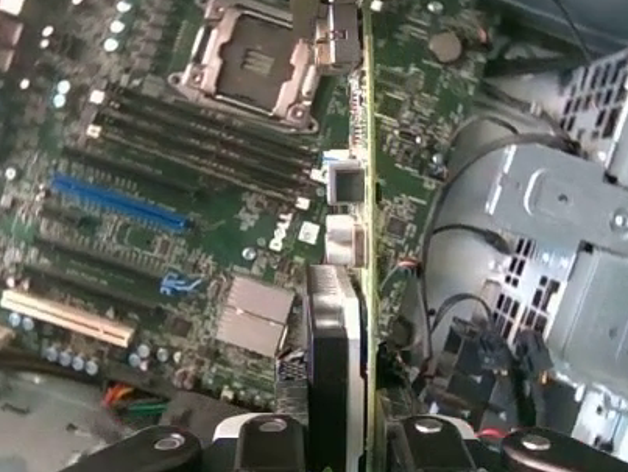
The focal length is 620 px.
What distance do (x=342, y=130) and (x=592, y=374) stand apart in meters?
0.207

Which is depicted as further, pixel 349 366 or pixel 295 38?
pixel 295 38

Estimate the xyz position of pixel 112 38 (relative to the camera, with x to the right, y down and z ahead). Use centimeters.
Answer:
(-13.1, -12.9, 39.1)

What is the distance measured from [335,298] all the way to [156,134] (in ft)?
0.940

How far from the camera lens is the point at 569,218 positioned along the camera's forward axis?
13.11 inches

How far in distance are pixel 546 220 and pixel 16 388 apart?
32.6cm

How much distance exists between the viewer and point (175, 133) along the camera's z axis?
396mm

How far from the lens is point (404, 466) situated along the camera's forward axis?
98 mm

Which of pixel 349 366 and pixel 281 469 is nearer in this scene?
pixel 281 469

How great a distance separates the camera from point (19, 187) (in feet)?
1.311

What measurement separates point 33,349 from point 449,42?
13.46 inches

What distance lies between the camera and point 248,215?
0.406m

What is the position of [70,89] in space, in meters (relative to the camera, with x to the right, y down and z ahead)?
(-0.159, -0.096, 0.393)

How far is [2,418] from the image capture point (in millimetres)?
340

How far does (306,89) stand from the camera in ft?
1.294

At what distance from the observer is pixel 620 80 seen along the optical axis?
34.6cm

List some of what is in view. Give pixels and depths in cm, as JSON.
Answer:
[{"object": "gpu", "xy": [338, 329], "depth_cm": 13.3}]

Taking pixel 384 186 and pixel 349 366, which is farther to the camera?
pixel 384 186
